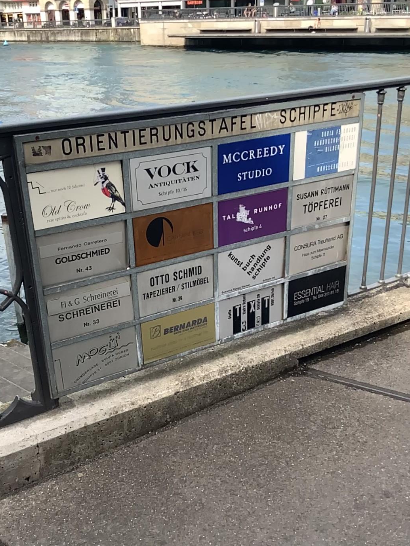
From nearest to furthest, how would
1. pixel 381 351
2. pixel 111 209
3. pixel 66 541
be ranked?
1. pixel 66 541
2. pixel 111 209
3. pixel 381 351

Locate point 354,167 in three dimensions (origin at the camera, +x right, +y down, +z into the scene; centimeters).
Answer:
(62, -44, 267)

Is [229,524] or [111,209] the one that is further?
[111,209]

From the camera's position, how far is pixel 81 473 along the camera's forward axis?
218cm

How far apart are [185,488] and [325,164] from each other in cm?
137

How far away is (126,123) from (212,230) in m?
0.53

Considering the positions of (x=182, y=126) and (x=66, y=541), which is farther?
(x=182, y=126)

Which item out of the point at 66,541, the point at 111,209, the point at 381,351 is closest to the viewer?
the point at 66,541

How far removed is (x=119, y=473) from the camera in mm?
2180

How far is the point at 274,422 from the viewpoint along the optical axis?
2.40m

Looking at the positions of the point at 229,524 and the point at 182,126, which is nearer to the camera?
the point at 229,524

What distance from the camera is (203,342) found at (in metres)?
2.52

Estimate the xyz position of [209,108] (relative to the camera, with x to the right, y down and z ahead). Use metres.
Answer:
(0.01, -0.57, 2.23)

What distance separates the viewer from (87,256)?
2.14m

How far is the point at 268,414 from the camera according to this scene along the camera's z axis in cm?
245

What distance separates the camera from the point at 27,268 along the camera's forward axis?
80.5 inches

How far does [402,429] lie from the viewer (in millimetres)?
2327

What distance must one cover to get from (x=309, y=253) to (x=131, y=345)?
0.88 m

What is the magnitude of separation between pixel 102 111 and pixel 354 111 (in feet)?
3.52

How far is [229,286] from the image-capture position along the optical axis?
2509 mm

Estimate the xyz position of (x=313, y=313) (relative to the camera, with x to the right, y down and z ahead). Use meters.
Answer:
(0.48, 0.18, 2.84)

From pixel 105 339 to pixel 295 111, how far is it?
1115 mm

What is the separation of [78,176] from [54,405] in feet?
2.73
